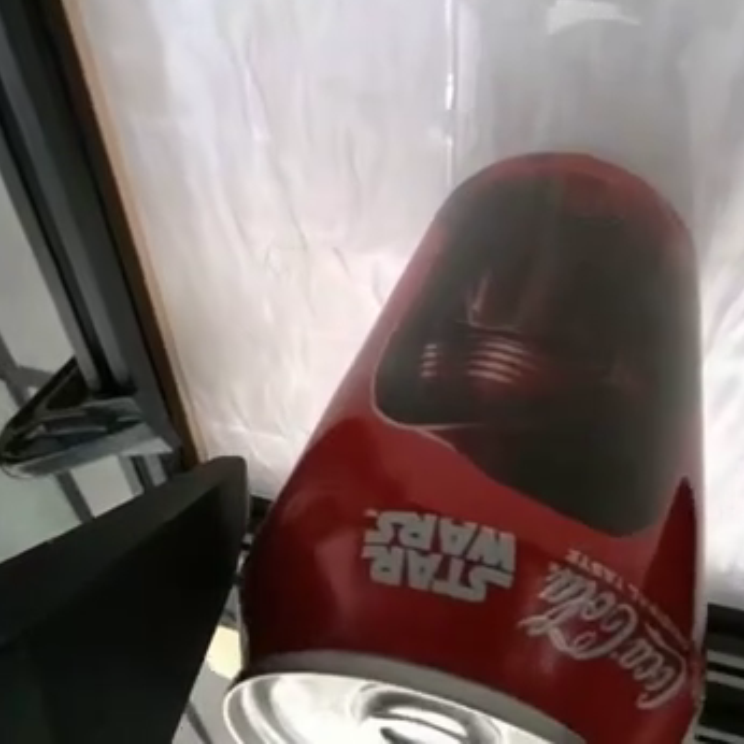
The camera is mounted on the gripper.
the red cola can at column 534, row 379 left/right from fingers - Right by 0.005 m
the red cola can at column 534, row 379 distance from viewpoint - 0.101 m
the red cola can at column 534, row 379 offset above or below gripper aim (wrist camera) - Up by 0.019 m
